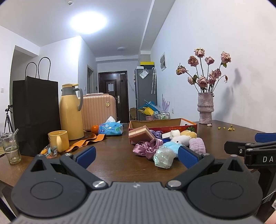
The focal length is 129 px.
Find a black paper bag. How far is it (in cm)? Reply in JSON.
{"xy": [37, 112], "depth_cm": 41.1}
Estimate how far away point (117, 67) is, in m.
4.924
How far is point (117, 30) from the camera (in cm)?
273.2
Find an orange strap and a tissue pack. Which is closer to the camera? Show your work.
Orange strap: at (86, 142), depth ≈ 56.8 cm
Tissue pack: at (111, 128), depth ≈ 71.1 cm
Depths: 56.8 < 71.1
Answer: orange strap
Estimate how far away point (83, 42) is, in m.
2.909
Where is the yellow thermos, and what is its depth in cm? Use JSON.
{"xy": [70, 112], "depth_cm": 62.3}
